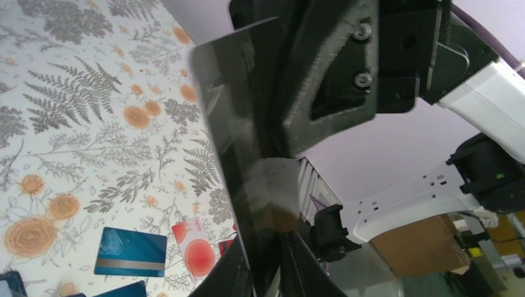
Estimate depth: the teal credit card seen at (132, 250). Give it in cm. The teal credit card seen at (132, 250) sits about 33.4 cm away.
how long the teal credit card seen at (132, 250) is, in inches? I'd say 3.2 in.
